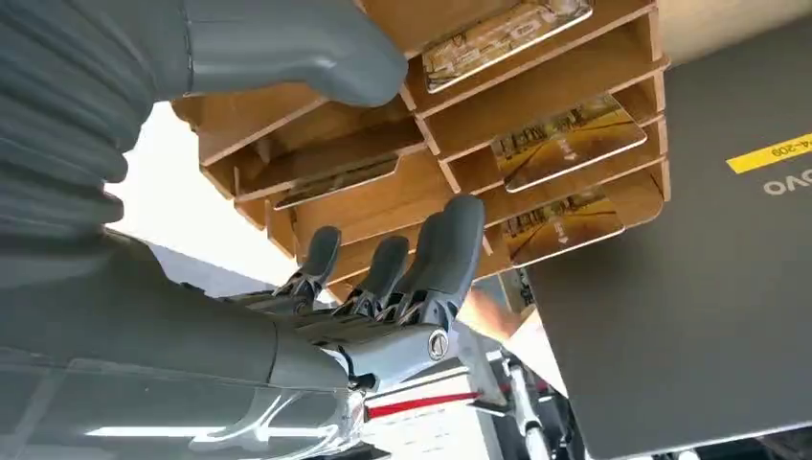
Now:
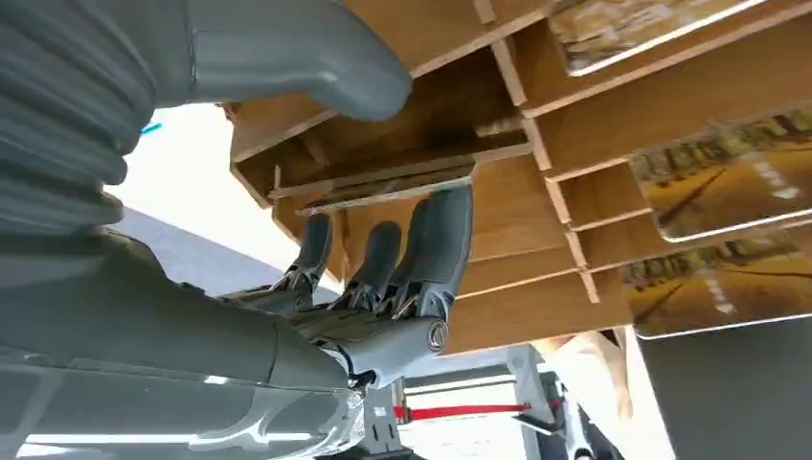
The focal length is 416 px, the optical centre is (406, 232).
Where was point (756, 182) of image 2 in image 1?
[558, 151]
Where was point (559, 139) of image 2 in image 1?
[442, 133]
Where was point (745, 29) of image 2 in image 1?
[540, 57]
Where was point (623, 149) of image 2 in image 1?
[485, 136]
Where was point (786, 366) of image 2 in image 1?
[619, 282]
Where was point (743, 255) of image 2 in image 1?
[576, 204]
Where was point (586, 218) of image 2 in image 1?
[471, 187]
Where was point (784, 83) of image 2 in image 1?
[575, 89]
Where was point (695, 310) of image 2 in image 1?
[546, 244]
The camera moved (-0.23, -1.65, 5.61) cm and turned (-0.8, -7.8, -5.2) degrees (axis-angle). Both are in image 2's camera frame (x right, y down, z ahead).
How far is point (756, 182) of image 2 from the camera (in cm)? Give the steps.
In image 1: (558, 151)
Lens distortion: small
Corrected for the turn = (558, 151) rotated by (0.8, 7.8, 5.2) degrees = (634, 157)
Parallax in x = 634 - 756 = -122 px
Pixels from centre = 634 - 406 = 228 px
Depth = (focal length * move right - pixels from centre * move ahead) / parallax = (416 * (-0.23) - 228 * 5.61) / (-122) = (-95.68 - 1279.08) / (-122) = -1374.76 / (-122) = 11.3 cm
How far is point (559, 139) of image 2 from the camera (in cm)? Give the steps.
In image 1: (442, 133)
Lens distortion: small
Corrected for the turn = (442, 133) rotated by (0.8, 7.8, 5.2) degrees = (510, 131)
Parallax in x = 510 - 559 = -49 px
Pixels from centre = 510 - 406 = 104 px
Depth = (focal length * move right - pixels from centre * move ahead) / parallax = (416 * (-0.23) - 104 * 5.61) / (-49) = (-95.68 - 583.44) / (-49) = -679.12 / (-49) = 13.9 cm
